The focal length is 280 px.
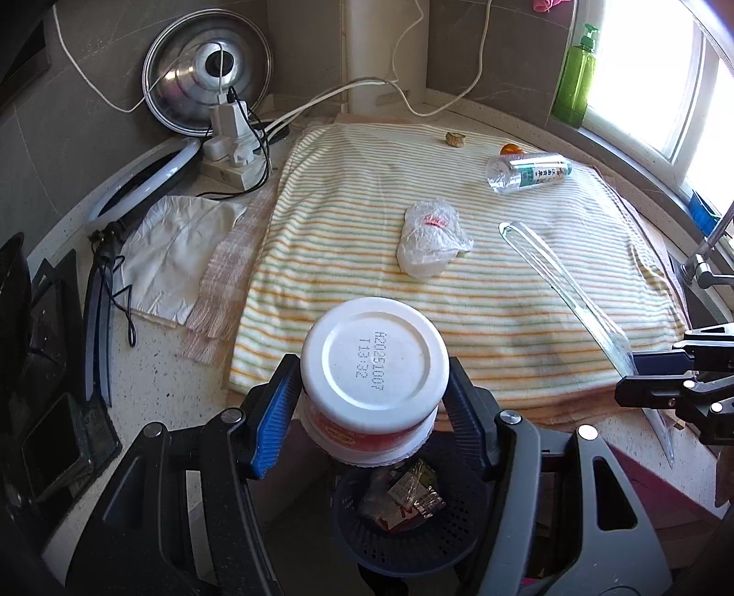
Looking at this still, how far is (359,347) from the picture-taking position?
10.2cm

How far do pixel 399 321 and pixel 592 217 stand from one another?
0.394 metres

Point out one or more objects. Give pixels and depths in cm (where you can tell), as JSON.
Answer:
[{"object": "ring light", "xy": [142, 184]}, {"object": "white plastic bag", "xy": [170, 257], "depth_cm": 27.1}, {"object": "green soap bottle", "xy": [576, 78]}, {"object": "striped cloth", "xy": [344, 257], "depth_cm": 25.9}, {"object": "plastic bottle", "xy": [528, 172], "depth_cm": 30.7}, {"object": "pot lid", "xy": [207, 74], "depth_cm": 35.4}]

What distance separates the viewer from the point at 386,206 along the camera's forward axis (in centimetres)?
30.6

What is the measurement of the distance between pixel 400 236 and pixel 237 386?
0.659 feet

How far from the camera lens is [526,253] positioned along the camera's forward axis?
10.48 inches

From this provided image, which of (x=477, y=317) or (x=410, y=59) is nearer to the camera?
(x=477, y=317)

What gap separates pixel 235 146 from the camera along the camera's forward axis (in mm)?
325

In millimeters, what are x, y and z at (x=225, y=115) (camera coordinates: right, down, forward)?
(-211, -258, 320)

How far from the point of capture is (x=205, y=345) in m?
0.212

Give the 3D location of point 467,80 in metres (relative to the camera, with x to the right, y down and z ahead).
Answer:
(0.244, -0.515, 0.523)

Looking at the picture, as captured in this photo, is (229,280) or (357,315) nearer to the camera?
(357,315)

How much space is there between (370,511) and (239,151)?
2.287ft

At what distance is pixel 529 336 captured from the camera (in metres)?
0.210

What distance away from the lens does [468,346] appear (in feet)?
0.696

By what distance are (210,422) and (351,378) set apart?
5.0cm

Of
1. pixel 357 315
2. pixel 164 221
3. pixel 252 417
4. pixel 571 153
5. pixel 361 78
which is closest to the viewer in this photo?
pixel 252 417

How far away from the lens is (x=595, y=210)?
12.69 inches
